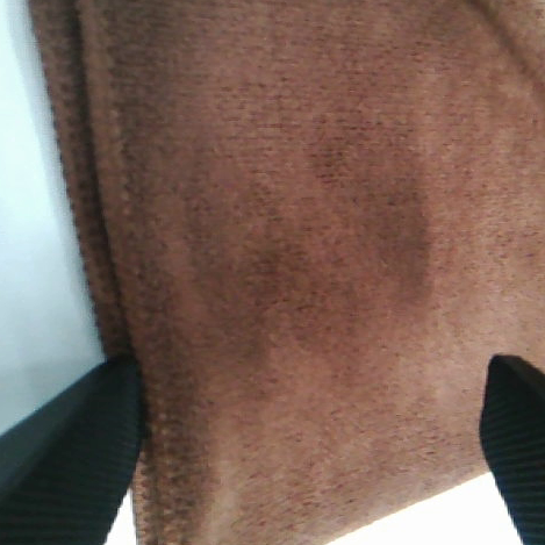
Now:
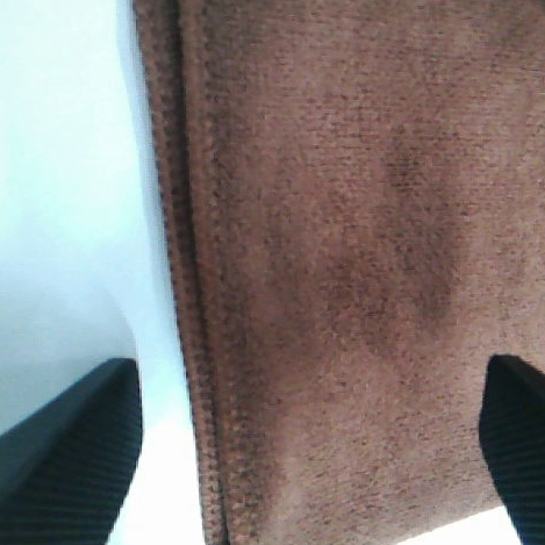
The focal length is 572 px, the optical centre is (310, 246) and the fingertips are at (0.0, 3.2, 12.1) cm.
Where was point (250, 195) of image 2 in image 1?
[166, 189]
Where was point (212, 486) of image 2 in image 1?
[144, 492]
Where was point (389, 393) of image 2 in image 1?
[322, 387]
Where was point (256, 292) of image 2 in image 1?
[179, 290]
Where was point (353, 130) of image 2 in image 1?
[273, 120]
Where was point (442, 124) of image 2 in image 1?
[364, 114]
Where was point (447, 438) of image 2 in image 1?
[383, 429]
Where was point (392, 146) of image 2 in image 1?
[315, 136]
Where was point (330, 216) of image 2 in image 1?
[253, 209]
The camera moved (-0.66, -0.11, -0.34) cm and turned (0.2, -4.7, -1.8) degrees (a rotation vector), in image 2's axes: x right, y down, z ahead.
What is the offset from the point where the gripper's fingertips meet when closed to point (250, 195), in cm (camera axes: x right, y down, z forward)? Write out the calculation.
In image 1: (166, 189)
Lens distortion: small
With the camera's turn undone = (166, 189) rotated by (-0.2, 4.7, 1.8) degrees = (217, 188)
Disparity in x = 217 - 250 = -33 px
Pixels from centre = 217 - 310 = -93 px
Depth = (focal length · move right - pixels from centre · move ahead) / disparity = (572 · (-0.66) - (-93) · (-0.34)) / (-33) = (-377.52 - 31.62) / (-33) = -409.14 / (-33) = 12.4 cm
Right of the camera = (x - centre x) · depth / focal length = (250 - 310) · 12.4 / 572 = -1.3 cm
Down from the camera = (y - centre y) · depth / focal length = (195 - 246) · 12.4 / 572 = -1.1 cm
From the fingertips = (right, down, depth) - fingertips = (-1.3, -1.1, 12.4) - (0.0, 3.2, 12.1) = (-1.3, -4.3, 0.3) cm
Would closing now pinch that exact spot? no
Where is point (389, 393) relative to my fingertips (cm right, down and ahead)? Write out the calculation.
In image 1: (322, 387)
Lens distortion: small
With the camera's turn undone = (322, 387) rotated by (-0.2, 4.7, 1.8) degrees = (365, 391)
Disparity in x = 365 - 389 = -24 px
Pixels from centre = 365 - 310 = 55 px
Depth = (focal length · move right - pixels from centre · move ahead) / disparity = (572 · (-0.66) - 55 · (-0.34)) / (-24) = (-377.52 - (-18.7)) / (-24) = -358.82 / (-24) = 15.0 cm
Right of the camera = (x - centre x) · depth / focal length = (389 - 310) · 15.0 / 572 = 2.1 cm
Down from the camera = (y - centre y) · depth / focal length = (393 - 246) · 15.0 / 572 = 3.9 cm
From the fingertips = (right, down, depth) - fingertips = (2.1, 3.9, 15.0) - (0.0, 3.2, 12.1) = (2.1, 0.7, 2.9) cm
Would closing now pinch that exact spot? no
